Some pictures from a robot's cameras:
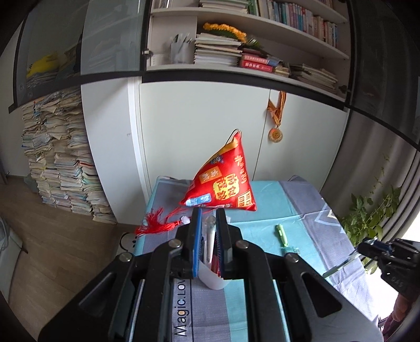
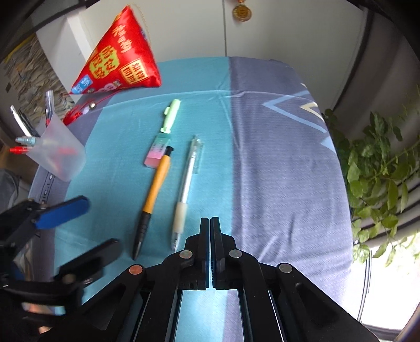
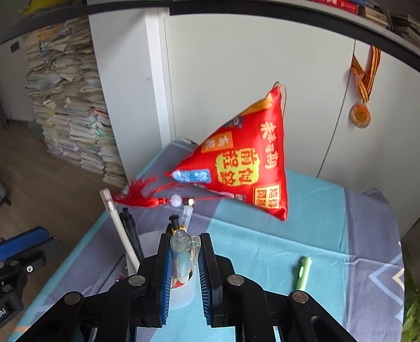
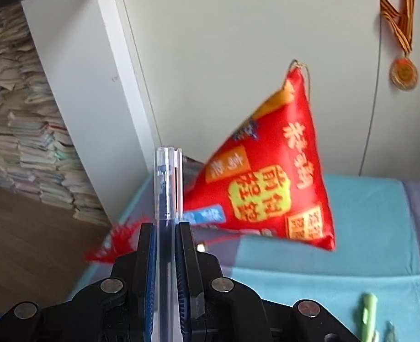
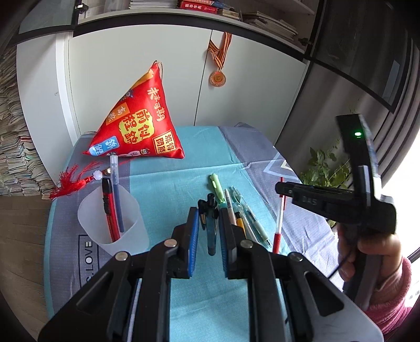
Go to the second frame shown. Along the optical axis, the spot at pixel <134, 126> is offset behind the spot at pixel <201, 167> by 4.3 centimetres.
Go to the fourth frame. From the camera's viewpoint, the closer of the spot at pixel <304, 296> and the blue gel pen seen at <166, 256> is the blue gel pen seen at <166, 256>.
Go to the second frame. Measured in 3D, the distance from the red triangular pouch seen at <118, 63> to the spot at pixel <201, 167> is 25.4 centimetres.
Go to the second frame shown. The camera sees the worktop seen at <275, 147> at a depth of 18.6 centimetres.
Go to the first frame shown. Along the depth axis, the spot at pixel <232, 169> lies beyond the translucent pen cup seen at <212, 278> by 15.3 centimetres.
